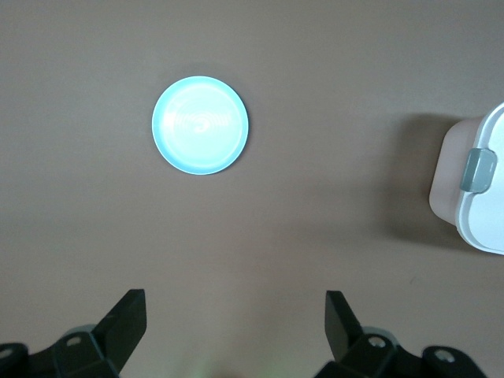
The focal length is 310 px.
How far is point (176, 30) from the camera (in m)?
0.57
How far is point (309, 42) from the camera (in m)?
0.57
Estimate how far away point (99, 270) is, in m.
0.65
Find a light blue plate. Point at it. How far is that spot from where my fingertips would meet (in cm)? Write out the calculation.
Where the fingertips would meet: at (235, 307), depth ≈ 16.4 cm
Light blue plate: at (200, 121), depth ≈ 59.1 cm
Forward = object depth - fingertip depth = 59.1 - 16.4 = 42.7 cm
Right of the fingertips ≈ -9.4 cm
Down from the fingertips ≈ -19.9 cm
Straight-line distance = √(forward² + right² + down²) = √(42.7² + (-9.4)² + (-19.9)²) = 48.0 cm
